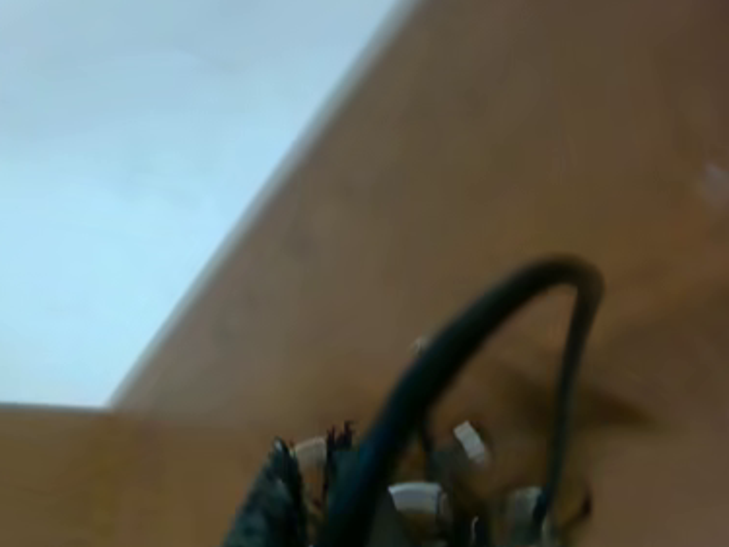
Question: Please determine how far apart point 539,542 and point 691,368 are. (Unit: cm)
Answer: 12.8 centimeters.

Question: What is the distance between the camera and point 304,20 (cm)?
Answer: 53.5 centimeters.

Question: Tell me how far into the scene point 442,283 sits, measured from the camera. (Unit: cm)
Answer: 45.6 centimeters.

